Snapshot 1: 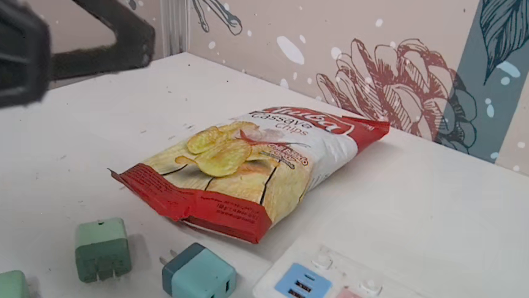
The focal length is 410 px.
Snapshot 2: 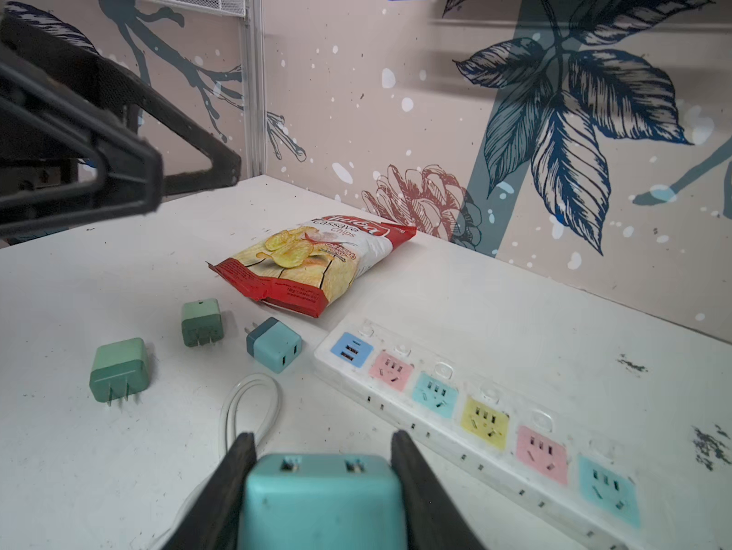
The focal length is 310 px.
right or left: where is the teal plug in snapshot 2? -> left
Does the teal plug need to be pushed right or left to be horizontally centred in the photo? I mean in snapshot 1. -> right
